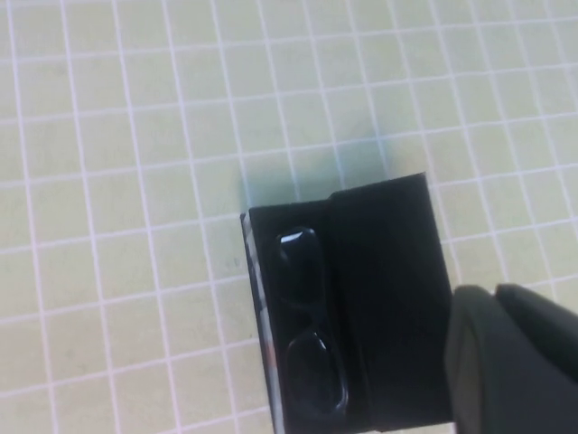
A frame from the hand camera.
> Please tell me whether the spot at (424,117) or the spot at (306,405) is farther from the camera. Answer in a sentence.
The spot at (424,117) sits farther back.
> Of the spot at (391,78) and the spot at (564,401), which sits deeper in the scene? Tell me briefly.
The spot at (391,78).
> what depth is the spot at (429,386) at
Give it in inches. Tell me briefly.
14.6 inches, roughly.
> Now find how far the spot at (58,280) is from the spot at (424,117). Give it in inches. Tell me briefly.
Best guess: 12.8 inches.
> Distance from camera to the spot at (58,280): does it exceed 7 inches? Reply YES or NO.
YES
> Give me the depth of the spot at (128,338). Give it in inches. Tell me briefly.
15.7 inches.
